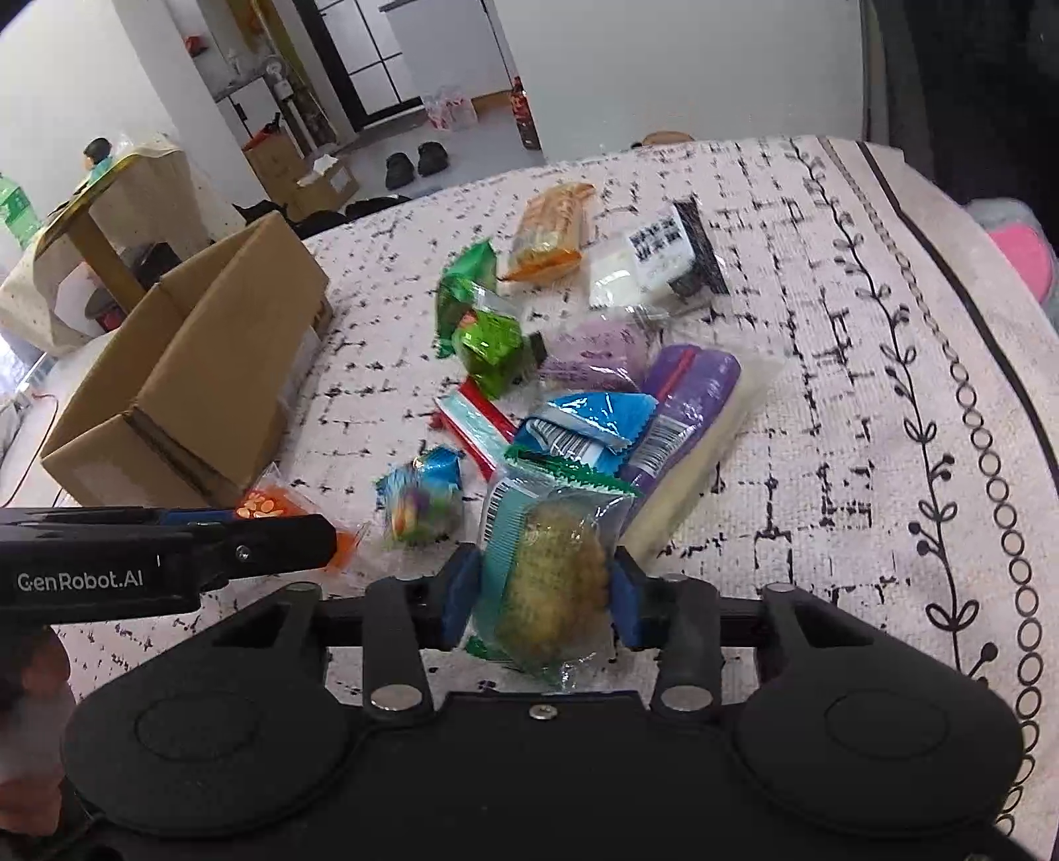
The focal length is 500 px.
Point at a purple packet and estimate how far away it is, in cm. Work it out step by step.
Location: (604, 354)
Endpoints: (547, 350), (647, 358)
Span in the image = sqrt((647 - 547)^2 + (358 - 350)^2) = 100 px
Physical span: about 4.1 cm
Distance = focal length * physical span / span in the image = 500 * 4.1 / 100 = 20.5 cm
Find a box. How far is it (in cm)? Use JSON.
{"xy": [178, 416], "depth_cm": 18.7}
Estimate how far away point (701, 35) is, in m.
0.855
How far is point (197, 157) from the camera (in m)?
1.182
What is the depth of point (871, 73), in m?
0.768
